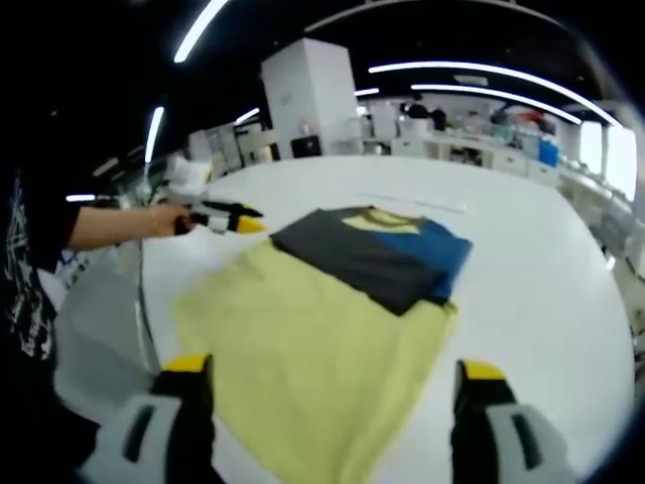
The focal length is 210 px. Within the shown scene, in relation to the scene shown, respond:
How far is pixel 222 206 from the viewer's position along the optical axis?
350 millimetres

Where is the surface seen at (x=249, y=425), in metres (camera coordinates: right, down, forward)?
(-0.073, 0.148, 0.139)

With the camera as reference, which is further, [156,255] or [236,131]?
[236,131]

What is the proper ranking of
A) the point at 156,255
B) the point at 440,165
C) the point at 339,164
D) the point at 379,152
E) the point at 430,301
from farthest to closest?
the point at 379,152 → the point at 339,164 → the point at 440,165 → the point at 156,255 → the point at 430,301

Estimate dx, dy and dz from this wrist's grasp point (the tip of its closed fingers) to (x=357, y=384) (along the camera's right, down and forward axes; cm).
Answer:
(1.3, 5.3, 3.6)

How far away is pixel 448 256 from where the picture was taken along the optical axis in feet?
0.893

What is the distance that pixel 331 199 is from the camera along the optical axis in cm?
55.5

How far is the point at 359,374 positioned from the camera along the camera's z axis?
17.1 centimetres

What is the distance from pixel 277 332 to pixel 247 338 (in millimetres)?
39

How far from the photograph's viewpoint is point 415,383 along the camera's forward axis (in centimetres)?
15.1

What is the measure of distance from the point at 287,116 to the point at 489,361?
3383mm

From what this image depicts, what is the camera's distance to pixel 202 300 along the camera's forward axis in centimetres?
29.3

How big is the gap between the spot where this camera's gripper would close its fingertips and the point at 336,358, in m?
0.074

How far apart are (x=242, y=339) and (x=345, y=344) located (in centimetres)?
12.2

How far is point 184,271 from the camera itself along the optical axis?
0.380 metres

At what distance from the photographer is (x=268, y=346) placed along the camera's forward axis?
0.697ft

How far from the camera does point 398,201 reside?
479mm

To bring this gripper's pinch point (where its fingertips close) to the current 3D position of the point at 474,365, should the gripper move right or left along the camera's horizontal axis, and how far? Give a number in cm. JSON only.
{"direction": "right", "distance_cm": 6.2}

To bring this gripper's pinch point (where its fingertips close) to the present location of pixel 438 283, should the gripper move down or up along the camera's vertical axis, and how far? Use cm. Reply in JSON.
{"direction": "up", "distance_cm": 2.8}

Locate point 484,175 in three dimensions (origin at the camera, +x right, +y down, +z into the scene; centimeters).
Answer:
(59.9, -33.4, 61.3)

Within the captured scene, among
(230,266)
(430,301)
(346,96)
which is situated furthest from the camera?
(346,96)

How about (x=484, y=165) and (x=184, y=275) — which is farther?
(x=484, y=165)

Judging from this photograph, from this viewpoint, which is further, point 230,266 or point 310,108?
point 310,108

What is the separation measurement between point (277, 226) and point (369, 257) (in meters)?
0.250

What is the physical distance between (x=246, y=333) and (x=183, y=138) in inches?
248.36

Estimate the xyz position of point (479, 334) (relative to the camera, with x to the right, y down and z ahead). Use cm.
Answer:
(15.7, 7.7, 17.4)

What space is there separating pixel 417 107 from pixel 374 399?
4670mm
